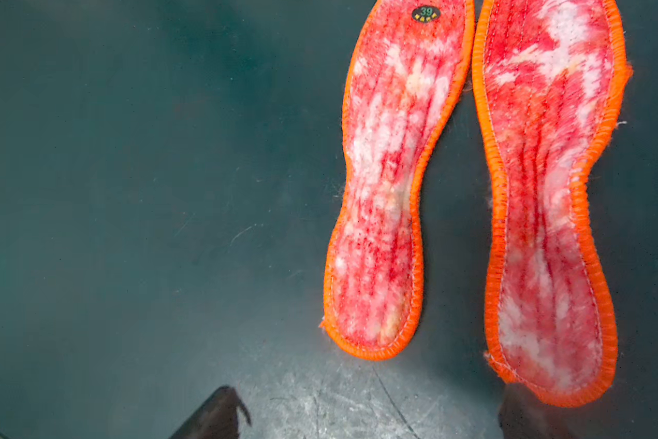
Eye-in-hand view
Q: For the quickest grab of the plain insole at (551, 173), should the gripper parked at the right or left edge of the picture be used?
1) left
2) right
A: 2)
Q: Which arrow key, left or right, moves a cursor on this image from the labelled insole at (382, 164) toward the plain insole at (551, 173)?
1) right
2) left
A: 1)
